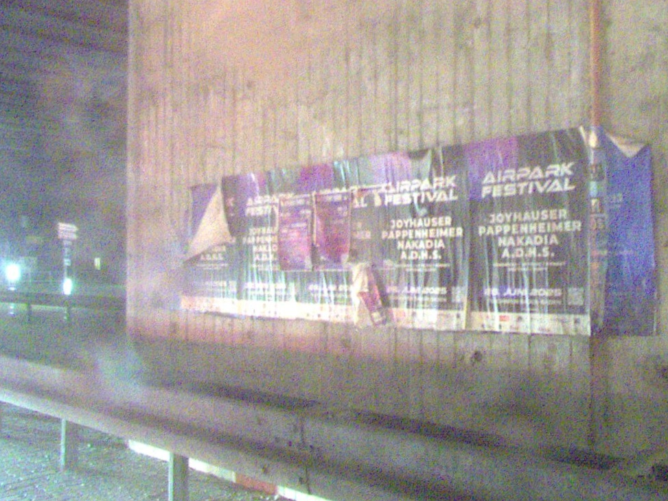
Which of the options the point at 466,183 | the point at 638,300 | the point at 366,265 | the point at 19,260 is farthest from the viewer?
the point at 19,260

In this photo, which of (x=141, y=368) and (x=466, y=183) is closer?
(x=466, y=183)

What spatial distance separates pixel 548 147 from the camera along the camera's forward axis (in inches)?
110

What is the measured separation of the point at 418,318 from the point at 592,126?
1190mm

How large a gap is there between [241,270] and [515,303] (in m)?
1.92

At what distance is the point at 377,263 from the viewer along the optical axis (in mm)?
3439

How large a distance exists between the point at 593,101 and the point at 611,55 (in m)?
0.19

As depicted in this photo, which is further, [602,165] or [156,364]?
[156,364]

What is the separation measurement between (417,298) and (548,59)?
1207mm

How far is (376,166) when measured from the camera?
11.3ft

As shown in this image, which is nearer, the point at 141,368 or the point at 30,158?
the point at 141,368

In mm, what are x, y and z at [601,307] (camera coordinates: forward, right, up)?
(2595, 1049, -215)

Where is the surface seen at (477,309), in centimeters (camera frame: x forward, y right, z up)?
(302, 65, -26)

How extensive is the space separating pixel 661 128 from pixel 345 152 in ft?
5.45

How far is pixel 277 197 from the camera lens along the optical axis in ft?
13.2

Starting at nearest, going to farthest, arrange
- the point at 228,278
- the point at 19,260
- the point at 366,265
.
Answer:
1. the point at 366,265
2. the point at 228,278
3. the point at 19,260

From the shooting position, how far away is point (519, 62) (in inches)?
115

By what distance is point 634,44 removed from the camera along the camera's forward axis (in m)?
2.59

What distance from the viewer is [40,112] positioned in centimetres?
1673

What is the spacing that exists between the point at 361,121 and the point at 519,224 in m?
1.08

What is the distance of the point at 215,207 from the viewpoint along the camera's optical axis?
172 inches

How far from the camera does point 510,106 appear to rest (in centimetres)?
292

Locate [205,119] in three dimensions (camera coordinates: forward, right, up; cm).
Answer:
(452, -81, 82)
